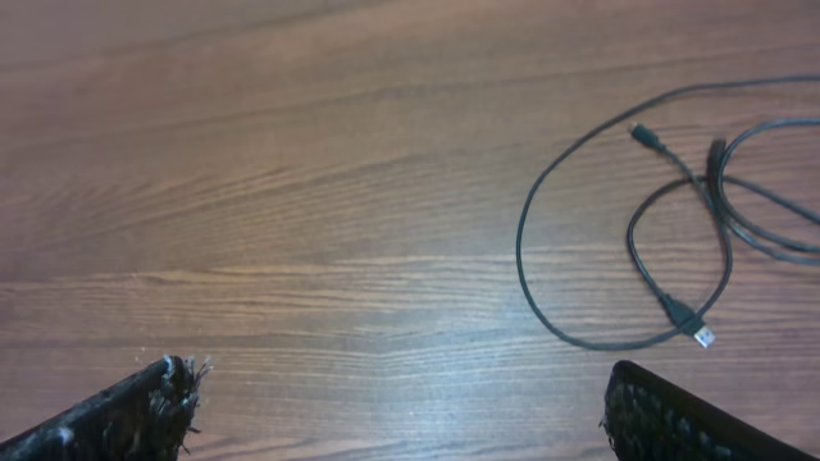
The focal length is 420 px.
gripper lateral delta to the small plug at [679, 311]	right by 0.223 metres
approach-axis distance from the fingertips to the small plug at [679, 311]	0.209 metres
